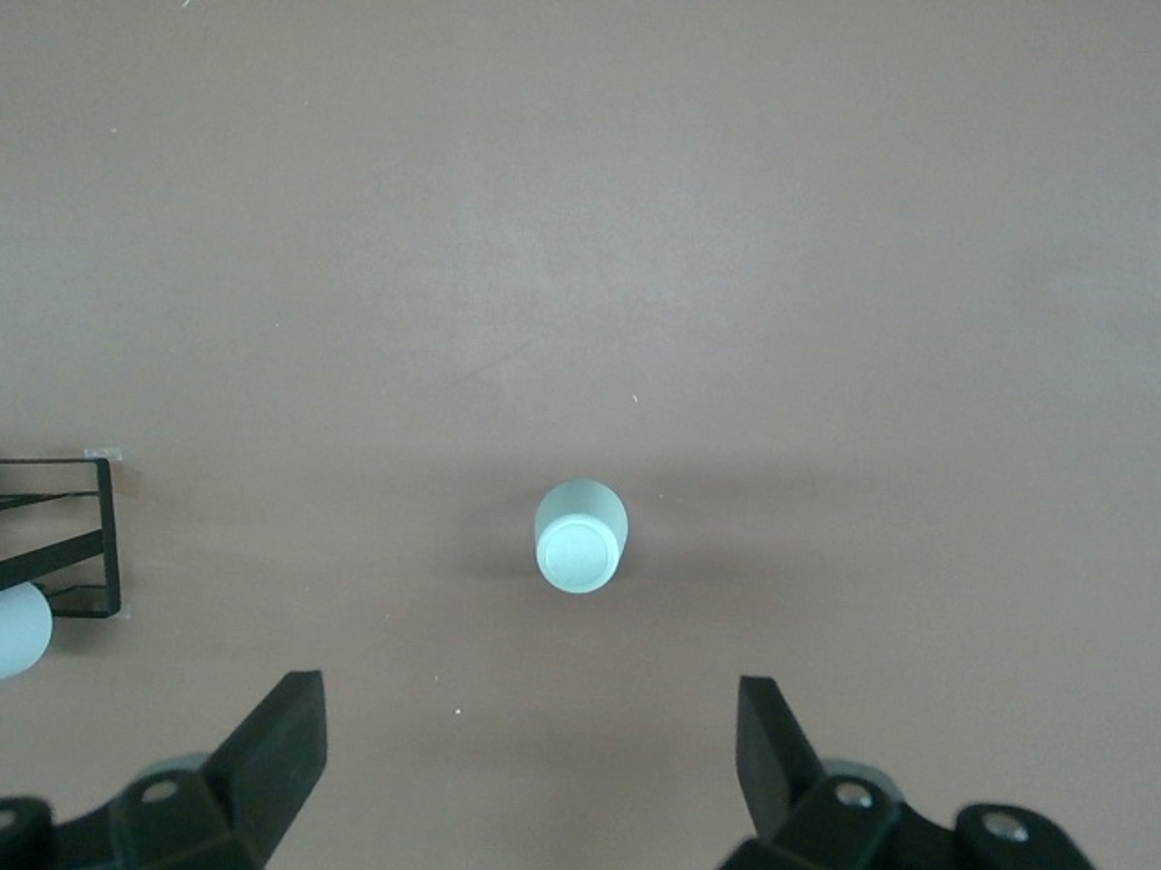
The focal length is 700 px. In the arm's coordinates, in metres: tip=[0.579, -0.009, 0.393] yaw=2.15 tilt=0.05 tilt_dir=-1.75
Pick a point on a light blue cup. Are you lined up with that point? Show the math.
Light blue cup: at (583, 517)
Where the gripper would land: (583, 471)
Offset right in the image: about 0.001 m
Offset up in the image: about -0.021 m
Image right, in the arm's axes = (cos(yaw), sin(yaw)) = (cos(2.15), sin(2.15)) = (-0.547, 0.837)
Image up, in the arm's axes = (-sin(yaw), cos(yaw)) = (-0.837, -0.547)
Move = offset right * image right + offset up * image up = 0.001 * (-0.547, 0.837) + (-0.021) * (-0.837, -0.547) = (0.017, 0.012) m
Goal = tip + move = (0.579, -0.009) + (0.017, 0.012) = (0.596, 0.003) m
Length of the move = sqrt(0.017^2 + 0.012^2) = 0.021 m
Lined up (within 0.02 m)? 0.021 >= 0.02, so no
